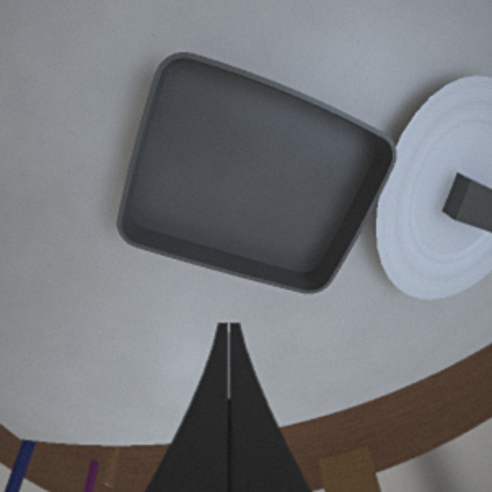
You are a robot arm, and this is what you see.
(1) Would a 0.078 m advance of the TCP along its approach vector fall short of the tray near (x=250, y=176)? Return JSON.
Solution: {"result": true}
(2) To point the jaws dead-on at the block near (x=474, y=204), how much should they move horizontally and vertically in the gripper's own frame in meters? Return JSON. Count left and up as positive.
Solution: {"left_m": -0.238, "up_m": 0.006}
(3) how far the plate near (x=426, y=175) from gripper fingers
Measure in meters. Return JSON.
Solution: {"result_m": 0.236}
